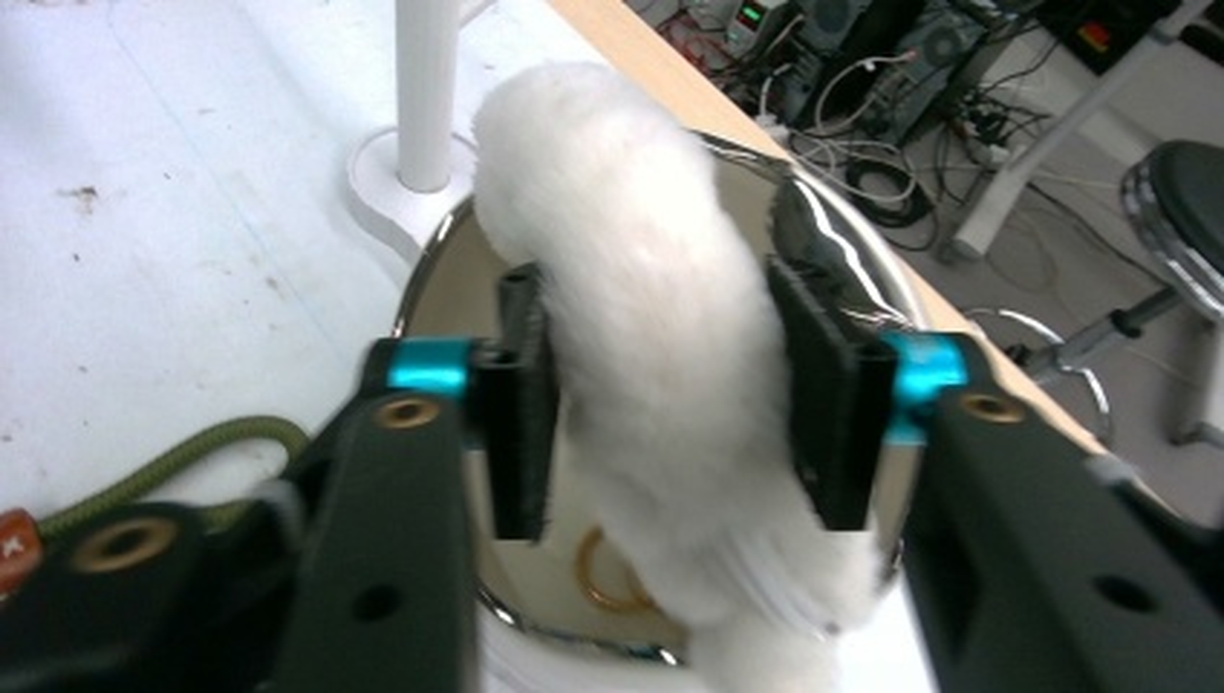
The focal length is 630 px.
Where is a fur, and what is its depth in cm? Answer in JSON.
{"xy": [596, 194], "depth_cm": 10.1}
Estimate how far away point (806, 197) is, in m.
0.146
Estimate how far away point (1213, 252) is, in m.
0.668
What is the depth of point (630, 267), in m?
0.097
